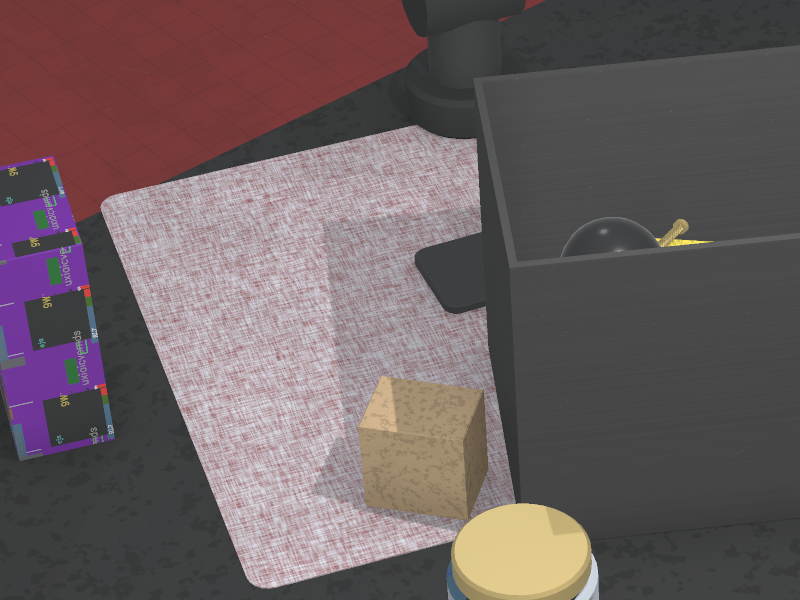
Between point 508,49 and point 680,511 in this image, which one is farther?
point 508,49

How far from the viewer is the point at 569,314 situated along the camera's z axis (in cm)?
164.0

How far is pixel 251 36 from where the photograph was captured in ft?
11.095

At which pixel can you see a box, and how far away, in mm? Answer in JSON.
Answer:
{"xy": [424, 447], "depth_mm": 1742}

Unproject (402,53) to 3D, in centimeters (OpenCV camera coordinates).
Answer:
(0.3, -29.4, 333.1)

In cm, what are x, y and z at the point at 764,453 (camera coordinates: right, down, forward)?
(22.4, 9.4, 172.0)

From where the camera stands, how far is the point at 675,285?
163.3cm

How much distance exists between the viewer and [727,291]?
5.378ft

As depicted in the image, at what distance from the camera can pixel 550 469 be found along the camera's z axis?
1.713 m

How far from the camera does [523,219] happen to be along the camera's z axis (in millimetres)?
1838

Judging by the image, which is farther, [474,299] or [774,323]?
[474,299]

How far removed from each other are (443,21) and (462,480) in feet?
1.415

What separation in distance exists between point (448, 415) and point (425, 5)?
15.80 inches

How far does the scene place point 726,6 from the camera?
2.228 meters

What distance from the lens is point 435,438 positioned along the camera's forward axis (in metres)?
1.735

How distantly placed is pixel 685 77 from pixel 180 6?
1.740m

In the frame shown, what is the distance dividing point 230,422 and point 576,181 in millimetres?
281
